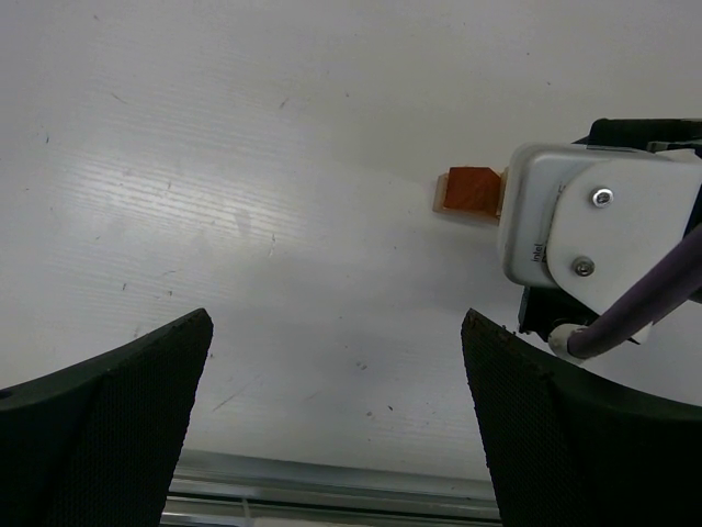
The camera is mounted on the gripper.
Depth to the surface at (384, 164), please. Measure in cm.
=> About 34.2 cm.
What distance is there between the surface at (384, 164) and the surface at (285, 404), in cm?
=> approx 20.4 cm
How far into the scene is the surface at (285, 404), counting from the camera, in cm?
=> Estimated at 33.5 cm.
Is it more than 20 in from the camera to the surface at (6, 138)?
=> no
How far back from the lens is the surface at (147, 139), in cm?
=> Its depth is about 30.9 cm.
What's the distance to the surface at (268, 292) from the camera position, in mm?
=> The depth is 329 mm.
